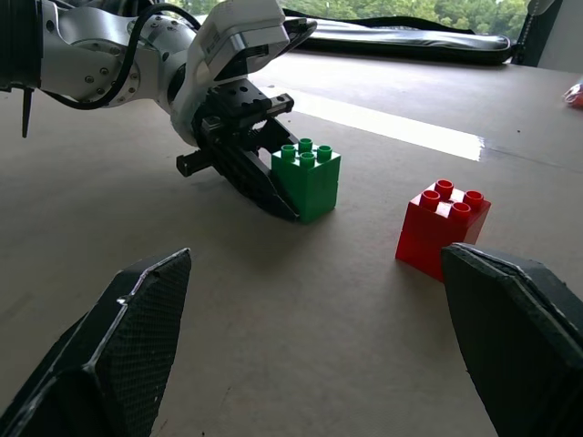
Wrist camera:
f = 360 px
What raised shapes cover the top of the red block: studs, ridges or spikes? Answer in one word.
Studs
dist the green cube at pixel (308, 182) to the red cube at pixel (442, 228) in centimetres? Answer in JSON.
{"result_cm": 8.0}
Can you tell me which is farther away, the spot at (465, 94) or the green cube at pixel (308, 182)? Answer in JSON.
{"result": "spot at (465, 94)"}
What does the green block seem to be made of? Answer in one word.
Plastic
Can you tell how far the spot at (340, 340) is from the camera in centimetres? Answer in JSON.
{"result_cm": 15.7}
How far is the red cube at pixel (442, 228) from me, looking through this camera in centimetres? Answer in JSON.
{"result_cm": 17.9}
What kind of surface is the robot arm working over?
It is working over a flat, plain greyish tabletop.
